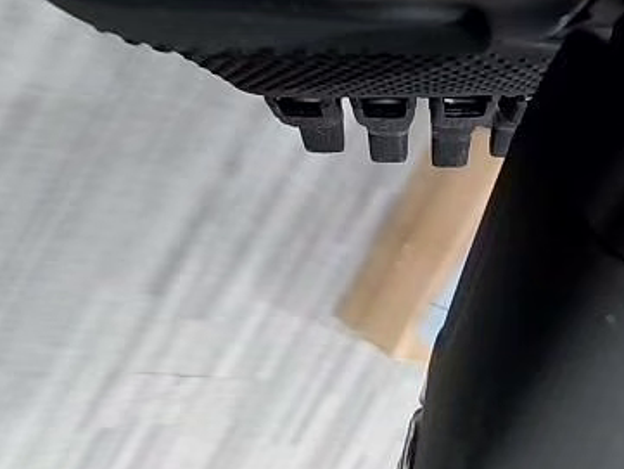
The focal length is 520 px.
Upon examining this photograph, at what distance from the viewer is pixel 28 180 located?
2.301 ft

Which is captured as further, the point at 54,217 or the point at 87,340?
the point at 87,340

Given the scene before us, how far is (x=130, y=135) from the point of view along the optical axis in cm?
75.1

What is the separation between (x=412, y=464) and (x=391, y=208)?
40.70 inches

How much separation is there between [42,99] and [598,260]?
2.336 ft

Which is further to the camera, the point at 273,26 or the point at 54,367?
the point at 54,367

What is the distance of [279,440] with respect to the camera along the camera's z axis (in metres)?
1.269

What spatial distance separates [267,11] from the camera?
0.193 ft

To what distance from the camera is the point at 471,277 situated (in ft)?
0.283

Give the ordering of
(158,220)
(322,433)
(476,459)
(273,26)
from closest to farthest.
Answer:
1. (273,26)
2. (476,459)
3. (158,220)
4. (322,433)

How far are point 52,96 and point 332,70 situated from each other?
66.4 centimetres

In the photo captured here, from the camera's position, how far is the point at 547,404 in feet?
0.242

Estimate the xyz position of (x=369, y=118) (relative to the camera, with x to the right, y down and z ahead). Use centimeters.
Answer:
(1.6, -3.3, 14.8)

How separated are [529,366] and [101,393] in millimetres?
927

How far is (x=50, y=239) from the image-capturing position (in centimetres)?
75.1

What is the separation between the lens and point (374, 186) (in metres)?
1.122

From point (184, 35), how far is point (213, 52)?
0.015 m

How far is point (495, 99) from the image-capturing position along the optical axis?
13.1cm

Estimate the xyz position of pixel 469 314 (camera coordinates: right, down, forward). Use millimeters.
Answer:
(26, 14, 86)

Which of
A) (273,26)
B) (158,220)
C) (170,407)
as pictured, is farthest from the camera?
(170,407)

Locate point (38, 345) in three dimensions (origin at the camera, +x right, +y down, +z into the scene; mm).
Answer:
(-352, 145, 808)

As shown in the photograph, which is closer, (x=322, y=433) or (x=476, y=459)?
(x=476, y=459)

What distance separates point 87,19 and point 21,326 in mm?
800
